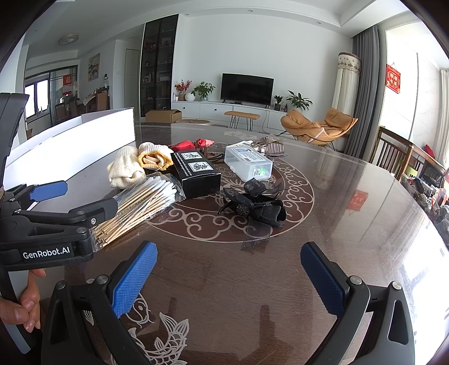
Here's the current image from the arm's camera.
A string stretched from the white container located at <245, 161> to the black printed box located at <200, 179> would measure 9.5cm.
Between the red snack packet located at <187, 143> and the black printed box located at <200, 179>, the one closer to the camera is the black printed box.
Side to side, the width of the black printed box located at <200, 179> is about 5.6cm.
The white container located at <245, 161> sits 29.0cm from the camera.
